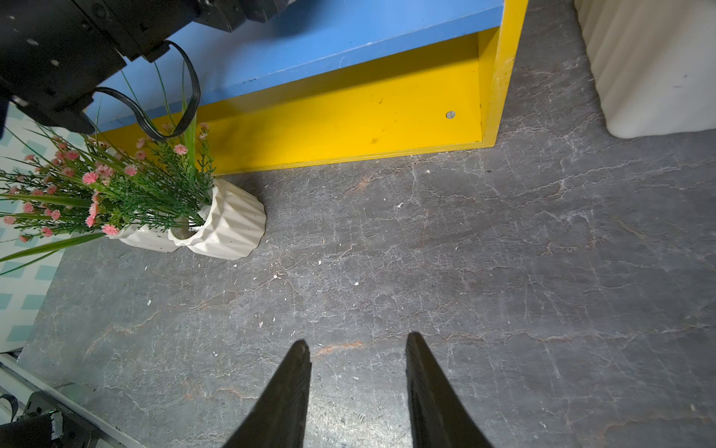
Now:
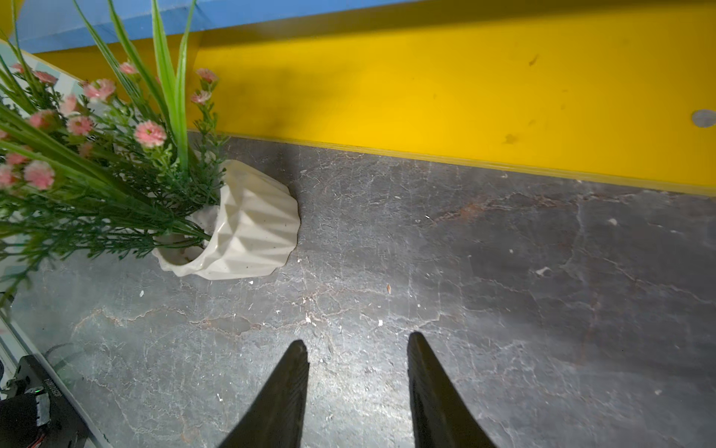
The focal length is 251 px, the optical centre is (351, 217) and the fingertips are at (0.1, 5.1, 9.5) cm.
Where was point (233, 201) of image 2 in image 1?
[220, 195]
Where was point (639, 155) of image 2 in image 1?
[431, 136]
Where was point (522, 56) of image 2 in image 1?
[375, 100]
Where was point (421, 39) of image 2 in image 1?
[325, 98]
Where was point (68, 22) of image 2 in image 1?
[125, 112]
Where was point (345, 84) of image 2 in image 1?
[286, 128]
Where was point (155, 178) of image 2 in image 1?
[176, 182]
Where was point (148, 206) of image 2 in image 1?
[172, 198]
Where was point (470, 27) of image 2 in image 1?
[349, 89]
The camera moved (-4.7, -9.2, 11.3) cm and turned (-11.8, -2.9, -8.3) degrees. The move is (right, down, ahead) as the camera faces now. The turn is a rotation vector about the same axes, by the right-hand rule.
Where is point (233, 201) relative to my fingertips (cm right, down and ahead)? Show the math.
In image 1: (220, 195)
Lens distortion: small
Without the rotation = (220, 195) rotated by (11.8, 2.9, 8.3) degrees = (238, 124)
Disparity in y = 124 - 201 = -77 px
Pixels from centre = 124 - 217 = -93 px
Depth = (focal length × move down - pixels from centre × move ahead) / disparity = (251 × (-9.2) - (-93) × 11.3) / (-77) = (-2309.2 - (-1050.9)) / (-77) = -1258.3 / (-77) = 16.3 cm
Right of the camera = (x - centre x) × depth / focal length = (233 - 351) × 16.3 / 251 = -7.7 cm
Down from the camera = (y - centre y) × depth / focal length = (201 - 217) × 16.3 / 251 = -1.0 cm
From the fingertips = (right, down, depth) - fingertips = (-7.7, -1.0, 16.3) - (0.1, 5.1, 9.5) = (-7.8, -6.1, 6.8) cm
Would closing now pinch that exact spot? no
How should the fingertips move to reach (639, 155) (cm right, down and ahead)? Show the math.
In image 1: (431, 136)
Lens distortion: small
Without the rotation = (431, 136) rotated by (11.8, 2.9, 8.3) degrees = (469, 87)
Disparity in x = 469 - 639 = -170 px
Pixels from centre = 469 - 351 = 118 px
Depth = (focal length × move right - pixels from centre × move ahead) / disparity = (251 × (-4.7) - 118 × 11.3) / (-170) = (-1179.7 - 1333.4) / (-170) = -2513.1 / (-170) = 14.8 cm
Right of the camera ≈ 17.0 cm
Down from the camera ≈ -3.4 cm
From the fingertips = (right, down, depth) - fingertips = (17.0, -3.4, 14.8) - (0.1, 5.1, 9.5) = (16.9, -8.5, 5.3) cm
Would closing now pinch that exact spot? no
